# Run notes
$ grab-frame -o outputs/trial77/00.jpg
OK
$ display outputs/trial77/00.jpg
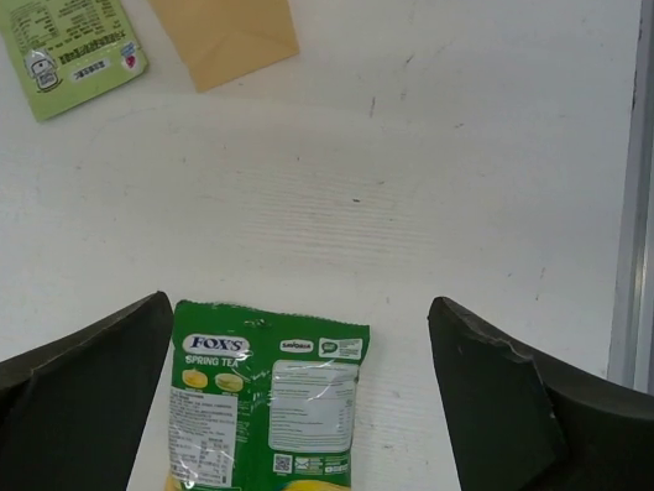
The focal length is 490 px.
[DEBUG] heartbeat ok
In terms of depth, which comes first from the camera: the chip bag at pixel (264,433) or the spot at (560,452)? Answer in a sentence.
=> It looks like the spot at (560,452) is nearer.
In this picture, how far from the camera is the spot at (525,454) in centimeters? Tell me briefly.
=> Roughly 8.2 cm.
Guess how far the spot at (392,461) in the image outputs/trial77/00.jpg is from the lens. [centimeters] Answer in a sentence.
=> The camera is 33.5 cm from the spot at (392,461) in the image outputs/trial77/00.jpg.
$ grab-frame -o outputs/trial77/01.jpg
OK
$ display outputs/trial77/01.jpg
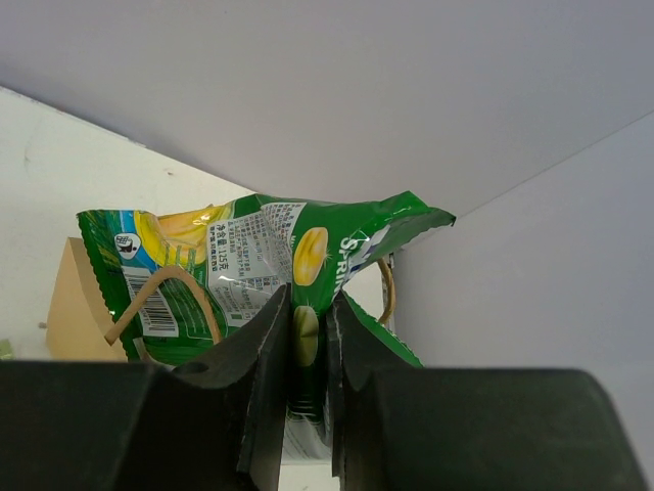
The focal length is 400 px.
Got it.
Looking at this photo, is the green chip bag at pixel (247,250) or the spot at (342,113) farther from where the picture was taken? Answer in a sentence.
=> The spot at (342,113) lies farther out.
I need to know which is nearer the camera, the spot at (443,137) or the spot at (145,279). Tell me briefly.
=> The spot at (145,279), it seems.
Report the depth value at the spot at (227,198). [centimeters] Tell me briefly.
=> Approximately 49.9 cm.
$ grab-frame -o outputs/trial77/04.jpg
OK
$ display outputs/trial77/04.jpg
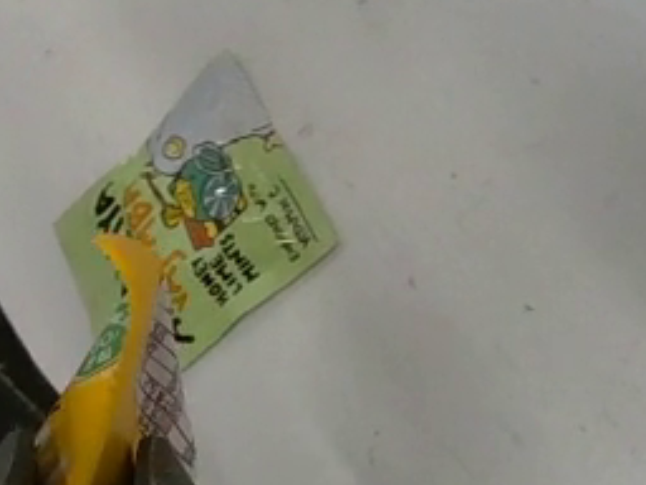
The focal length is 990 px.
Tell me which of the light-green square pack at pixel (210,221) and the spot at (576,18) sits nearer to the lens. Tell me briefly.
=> The spot at (576,18), I think.
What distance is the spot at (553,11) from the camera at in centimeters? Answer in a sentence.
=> It's roughly 30.6 cm from the lens.
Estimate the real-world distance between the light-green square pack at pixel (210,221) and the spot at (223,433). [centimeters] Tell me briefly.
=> Straight line: 7.6 cm.
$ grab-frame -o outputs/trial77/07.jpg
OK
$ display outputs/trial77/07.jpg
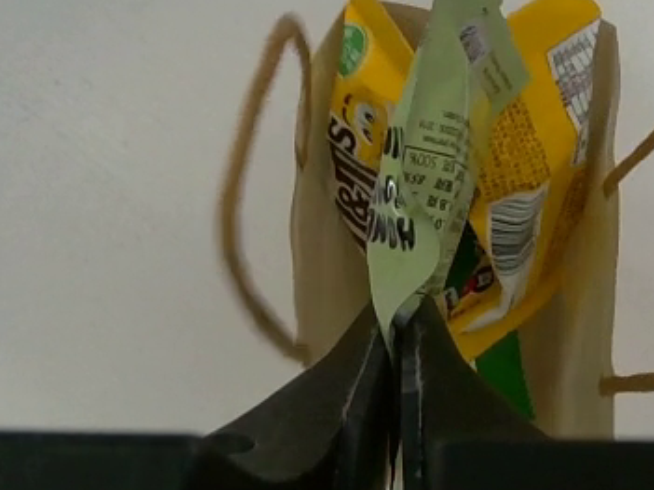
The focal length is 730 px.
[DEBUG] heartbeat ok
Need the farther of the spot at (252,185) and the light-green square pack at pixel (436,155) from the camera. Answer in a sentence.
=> The more distant is the spot at (252,185).
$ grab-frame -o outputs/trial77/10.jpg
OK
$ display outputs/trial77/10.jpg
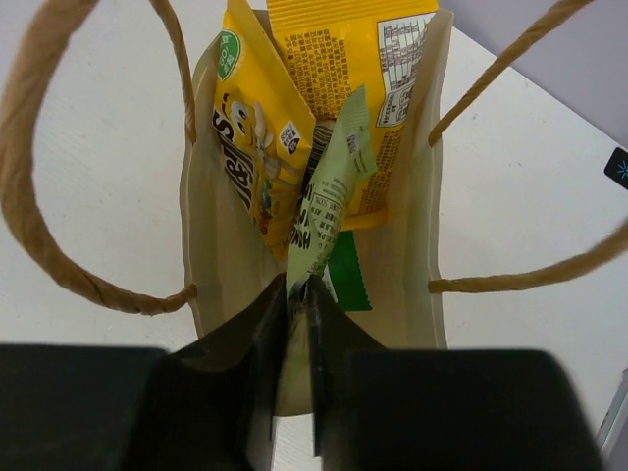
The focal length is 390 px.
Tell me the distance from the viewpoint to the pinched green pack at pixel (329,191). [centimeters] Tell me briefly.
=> Looks like 12.5 cm.
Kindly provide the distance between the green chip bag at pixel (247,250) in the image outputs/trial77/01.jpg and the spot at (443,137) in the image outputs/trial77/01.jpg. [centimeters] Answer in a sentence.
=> My estimate is 35.8 cm.
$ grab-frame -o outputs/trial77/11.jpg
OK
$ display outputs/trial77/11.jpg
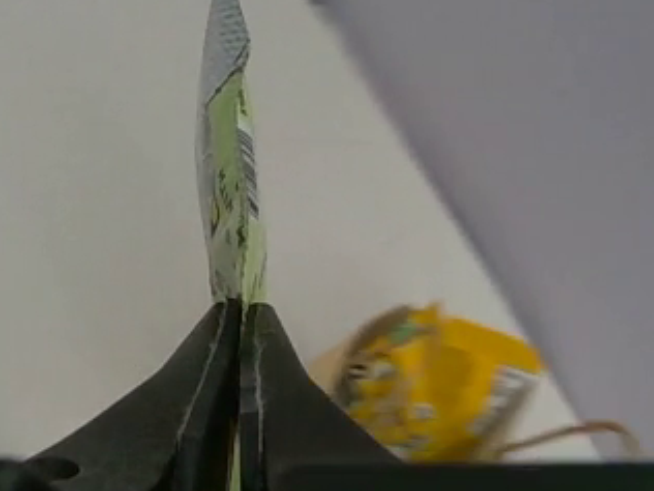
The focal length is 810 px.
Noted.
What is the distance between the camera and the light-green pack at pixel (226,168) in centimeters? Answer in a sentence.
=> The light-green pack at pixel (226,168) sits about 14.1 cm away.
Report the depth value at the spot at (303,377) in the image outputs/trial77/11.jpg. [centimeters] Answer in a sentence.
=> That's 10.6 cm.
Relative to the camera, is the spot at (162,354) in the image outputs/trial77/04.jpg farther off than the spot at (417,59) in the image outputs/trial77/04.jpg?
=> No
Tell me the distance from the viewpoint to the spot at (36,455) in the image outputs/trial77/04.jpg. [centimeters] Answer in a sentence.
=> The depth is 13.3 cm.
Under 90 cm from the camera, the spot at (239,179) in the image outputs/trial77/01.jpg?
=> Yes
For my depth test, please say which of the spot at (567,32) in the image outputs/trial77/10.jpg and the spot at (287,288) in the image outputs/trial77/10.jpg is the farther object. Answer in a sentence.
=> I'd go with the spot at (567,32) in the image outputs/trial77/10.jpg.
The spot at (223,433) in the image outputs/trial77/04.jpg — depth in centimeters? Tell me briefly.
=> Depth: 35.0 cm.
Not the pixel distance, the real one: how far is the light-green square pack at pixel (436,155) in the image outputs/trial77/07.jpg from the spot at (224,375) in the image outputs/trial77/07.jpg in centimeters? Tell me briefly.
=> Roughly 30.8 cm in a straight line.
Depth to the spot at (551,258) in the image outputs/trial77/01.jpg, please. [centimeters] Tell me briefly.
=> Close to 44.9 cm.
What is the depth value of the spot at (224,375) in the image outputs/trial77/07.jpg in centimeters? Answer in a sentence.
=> That's 40.9 cm.
